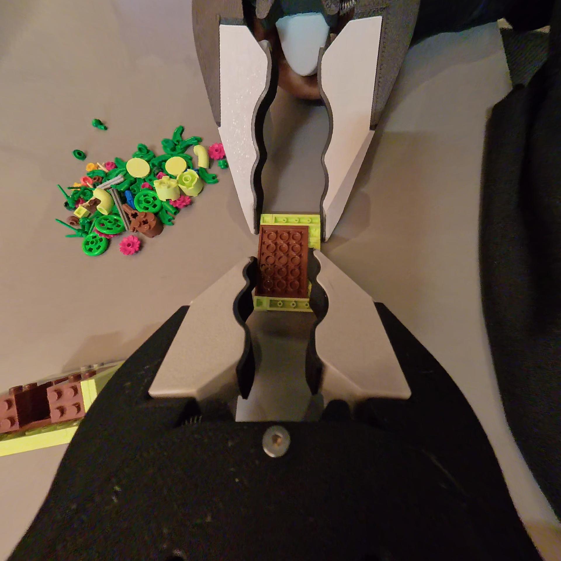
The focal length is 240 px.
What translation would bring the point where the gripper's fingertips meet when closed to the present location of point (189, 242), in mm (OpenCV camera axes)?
(-66, -13, 18)

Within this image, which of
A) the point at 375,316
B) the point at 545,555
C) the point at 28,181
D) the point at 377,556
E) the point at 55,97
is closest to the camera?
the point at 377,556

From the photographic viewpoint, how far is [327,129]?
0.608 feet

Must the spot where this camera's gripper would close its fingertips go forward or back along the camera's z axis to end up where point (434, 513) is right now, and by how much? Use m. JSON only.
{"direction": "back", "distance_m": 0.112}

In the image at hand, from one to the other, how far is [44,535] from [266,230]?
14.4 cm

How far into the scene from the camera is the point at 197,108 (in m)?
0.20

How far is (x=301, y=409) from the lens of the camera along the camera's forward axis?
13.7cm

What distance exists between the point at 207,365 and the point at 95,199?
0.19 metres

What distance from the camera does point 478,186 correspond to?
6.37 inches

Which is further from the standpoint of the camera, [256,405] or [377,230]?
[377,230]

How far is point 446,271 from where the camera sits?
149 millimetres

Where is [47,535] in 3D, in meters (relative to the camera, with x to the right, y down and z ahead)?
(-0.041, 0.045, 0.041)

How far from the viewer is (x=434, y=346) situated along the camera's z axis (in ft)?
0.46

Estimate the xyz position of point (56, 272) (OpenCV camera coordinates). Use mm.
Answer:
(-166, -6, 174)

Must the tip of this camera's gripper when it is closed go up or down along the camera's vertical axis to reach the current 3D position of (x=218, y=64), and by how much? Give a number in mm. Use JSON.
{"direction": "up", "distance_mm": 92}

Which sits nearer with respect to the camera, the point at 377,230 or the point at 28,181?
the point at 377,230

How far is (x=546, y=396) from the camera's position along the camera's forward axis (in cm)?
11.0

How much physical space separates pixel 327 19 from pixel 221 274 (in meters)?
0.14

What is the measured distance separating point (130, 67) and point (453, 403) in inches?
13.33

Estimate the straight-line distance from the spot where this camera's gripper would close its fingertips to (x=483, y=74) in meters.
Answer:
0.22

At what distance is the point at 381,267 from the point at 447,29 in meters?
0.22

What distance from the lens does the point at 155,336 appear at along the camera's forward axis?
80 millimetres

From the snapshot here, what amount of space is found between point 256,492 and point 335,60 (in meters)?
0.16

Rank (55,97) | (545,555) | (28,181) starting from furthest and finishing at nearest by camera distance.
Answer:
1. (55,97)
2. (28,181)
3. (545,555)

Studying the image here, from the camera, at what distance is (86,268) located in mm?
172

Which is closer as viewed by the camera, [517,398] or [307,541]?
[307,541]

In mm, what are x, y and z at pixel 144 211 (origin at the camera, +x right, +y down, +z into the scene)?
(-98, -50, 169)
